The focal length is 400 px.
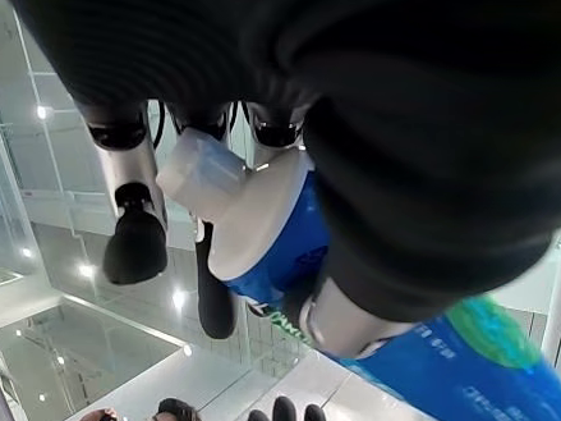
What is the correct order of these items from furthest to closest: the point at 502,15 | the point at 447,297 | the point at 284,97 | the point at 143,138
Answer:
the point at 143,138, the point at 284,97, the point at 447,297, the point at 502,15

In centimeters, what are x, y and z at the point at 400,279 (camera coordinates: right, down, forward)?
(2.1, 1.2, 7.0)

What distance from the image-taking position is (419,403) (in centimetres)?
11.5

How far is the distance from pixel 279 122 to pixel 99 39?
67 millimetres

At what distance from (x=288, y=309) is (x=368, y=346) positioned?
0.90 inches

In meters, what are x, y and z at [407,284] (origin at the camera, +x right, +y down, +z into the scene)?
(0.022, 0.013, 0.071)

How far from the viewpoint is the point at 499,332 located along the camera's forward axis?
0.122 meters

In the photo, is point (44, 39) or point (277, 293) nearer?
point (44, 39)

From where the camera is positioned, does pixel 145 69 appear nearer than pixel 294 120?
Yes

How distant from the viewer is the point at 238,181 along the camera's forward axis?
0.112 metres

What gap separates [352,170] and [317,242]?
0.048 m

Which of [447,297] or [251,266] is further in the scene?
[251,266]

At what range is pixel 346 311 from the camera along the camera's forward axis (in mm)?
88

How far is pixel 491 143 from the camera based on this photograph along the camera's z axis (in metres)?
0.052

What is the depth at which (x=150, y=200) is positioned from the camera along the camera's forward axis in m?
0.122

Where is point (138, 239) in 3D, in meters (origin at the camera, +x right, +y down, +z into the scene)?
(-0.042, 0.009, 0.114)

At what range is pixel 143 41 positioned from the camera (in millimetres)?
67

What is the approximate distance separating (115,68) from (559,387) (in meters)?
0.149

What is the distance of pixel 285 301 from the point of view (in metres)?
0.108

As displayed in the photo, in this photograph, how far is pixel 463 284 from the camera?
0.068 meters

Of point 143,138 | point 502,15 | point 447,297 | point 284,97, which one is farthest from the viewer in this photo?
point 143,138

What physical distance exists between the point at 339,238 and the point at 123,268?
2.76 inches

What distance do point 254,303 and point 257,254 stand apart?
20mm
